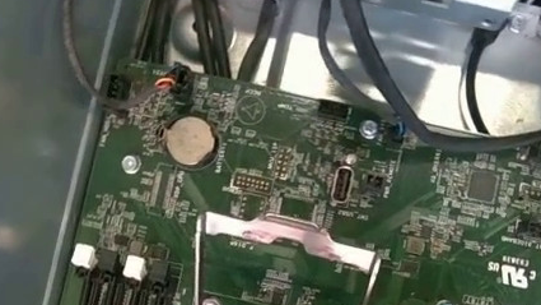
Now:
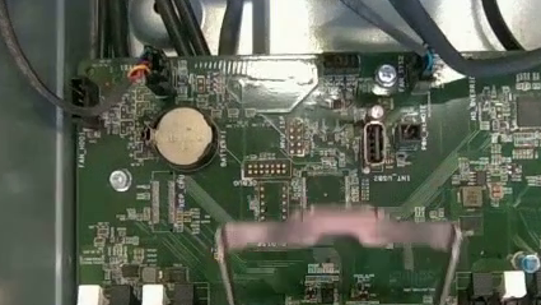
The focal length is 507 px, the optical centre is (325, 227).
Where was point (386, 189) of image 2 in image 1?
[346, 223]
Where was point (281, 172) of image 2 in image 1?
[264, 189]
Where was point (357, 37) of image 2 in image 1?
[355, 89]
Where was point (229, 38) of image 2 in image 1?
[249, 66]
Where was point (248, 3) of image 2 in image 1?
[273, 39]
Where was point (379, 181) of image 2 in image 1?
[342, 215]
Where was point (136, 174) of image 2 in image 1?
[145, 162]
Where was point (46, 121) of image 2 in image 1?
[81, 104]
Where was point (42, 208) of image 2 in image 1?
[62, 174]
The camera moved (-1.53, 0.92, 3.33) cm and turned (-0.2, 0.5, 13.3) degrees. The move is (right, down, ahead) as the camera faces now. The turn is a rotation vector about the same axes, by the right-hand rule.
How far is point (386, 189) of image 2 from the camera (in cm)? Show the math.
In image 1: (346, 223)
Lens distortion: small
Corrected for the turn = (346, 223) rotated by (0.2, -0.5, -13.3) degrees = (340, 217)
Shift in x = 340 - 386 = -46 px
Pixels from centre = 340 - 325 = 15 px
Depth = (focal length * move right - pixels from centre * move ahead) / shift = (507 * (-1.53) - 15 * 3.33) / (-46) = (-775.71 - 49.95) / (-46) = -825.66 / (-46) = 17.9 cm
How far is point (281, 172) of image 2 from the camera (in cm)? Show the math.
In image 1: (264, 189)
Lens distortion: small
Corrected for the turn = (264, 189) rotated by (0.2, -0.5, -13.3) degrees = (252, 203)
Shift in y = 203 - 172 = 31 px
Pixels from centre = 203 - 227 = -24 px
Depth = (focal length * move down - pixels from centre * move ahead) / shift = (507 * 0.92 - (-24) * 3.33) / 31 = (466.44 - (-79.92)) / 31 = 546.36 / 31 = 17.6 cm
